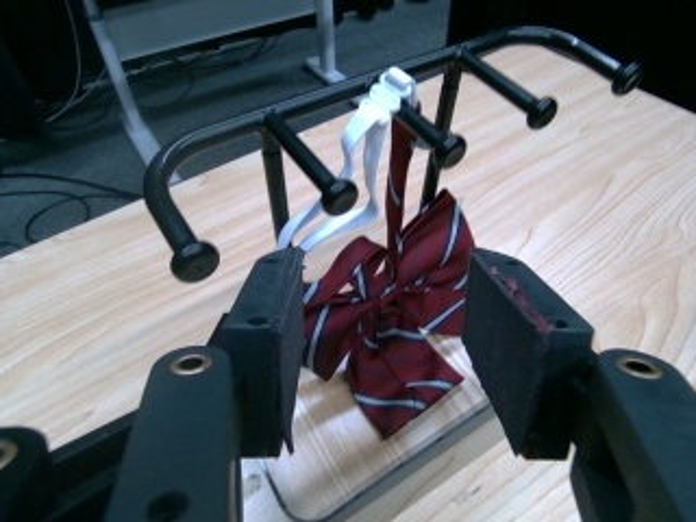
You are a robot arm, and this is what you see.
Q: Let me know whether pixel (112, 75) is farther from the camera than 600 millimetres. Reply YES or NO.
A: YES.
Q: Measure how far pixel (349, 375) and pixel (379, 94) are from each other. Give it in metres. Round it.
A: 0.17 metres.
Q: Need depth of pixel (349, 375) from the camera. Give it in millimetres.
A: 289 millimetres.
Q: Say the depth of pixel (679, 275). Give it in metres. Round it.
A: 0.36 metres.
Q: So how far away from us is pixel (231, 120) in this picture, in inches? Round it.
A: 6 inches.
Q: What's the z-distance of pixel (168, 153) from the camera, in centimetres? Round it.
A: 15 centimetres.
